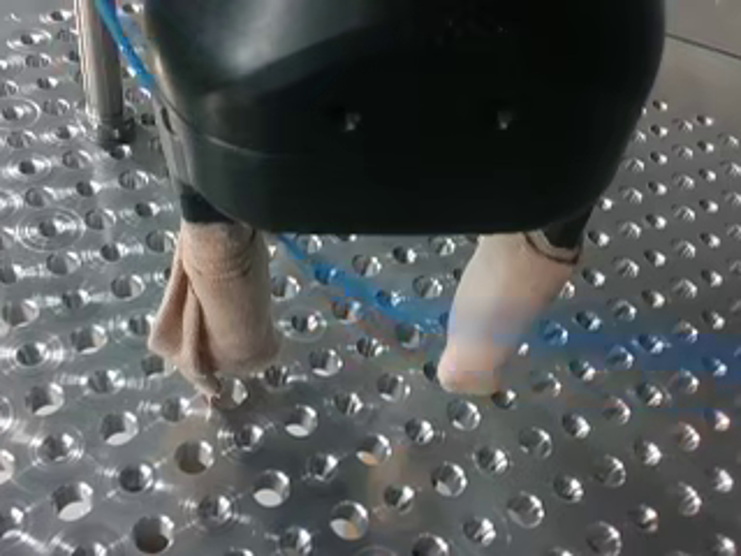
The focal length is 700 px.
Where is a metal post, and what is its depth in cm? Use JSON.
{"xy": [109, 123], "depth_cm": 23.5}
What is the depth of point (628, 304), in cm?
22.8
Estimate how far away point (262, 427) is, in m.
0.179
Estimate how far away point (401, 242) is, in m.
0.229
